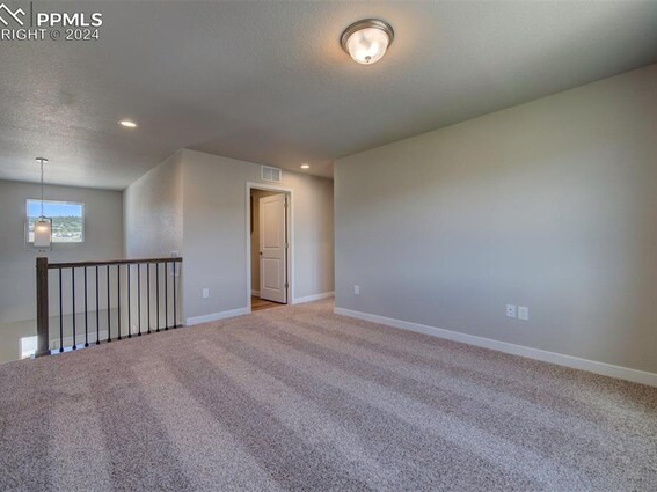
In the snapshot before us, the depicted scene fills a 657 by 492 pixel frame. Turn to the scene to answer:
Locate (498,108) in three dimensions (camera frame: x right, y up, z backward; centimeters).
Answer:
(164, 133, -288)

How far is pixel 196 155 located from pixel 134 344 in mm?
2500

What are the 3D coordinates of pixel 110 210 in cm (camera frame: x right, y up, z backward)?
(-513, 84, -700)

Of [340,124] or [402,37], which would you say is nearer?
[402,37]

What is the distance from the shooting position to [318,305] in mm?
5206

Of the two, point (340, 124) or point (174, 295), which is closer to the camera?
point (340, 124)

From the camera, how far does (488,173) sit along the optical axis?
302cm

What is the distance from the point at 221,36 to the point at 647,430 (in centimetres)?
342

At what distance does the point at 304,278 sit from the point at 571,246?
3937 millimetres

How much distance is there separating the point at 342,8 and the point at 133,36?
1.29 m

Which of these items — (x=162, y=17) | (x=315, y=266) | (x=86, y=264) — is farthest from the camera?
(x=315, y=266)

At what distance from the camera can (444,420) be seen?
1.81m

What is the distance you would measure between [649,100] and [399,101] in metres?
1.81

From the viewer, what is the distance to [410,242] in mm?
3674

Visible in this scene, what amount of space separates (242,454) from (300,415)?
1.42 ft

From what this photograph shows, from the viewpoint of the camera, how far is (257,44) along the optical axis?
192 centimetres

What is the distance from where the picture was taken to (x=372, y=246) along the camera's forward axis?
4122 mm

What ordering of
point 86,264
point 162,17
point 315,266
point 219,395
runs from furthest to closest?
1. point 315,266
2. point 86,264
3. point 219,395
4. point 162,17

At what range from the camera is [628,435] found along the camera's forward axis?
1.66 m

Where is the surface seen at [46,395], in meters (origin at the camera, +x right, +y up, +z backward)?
(-2.02, -1.07, -2.13)

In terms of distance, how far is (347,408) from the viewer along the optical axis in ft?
6.40

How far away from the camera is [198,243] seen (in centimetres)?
413
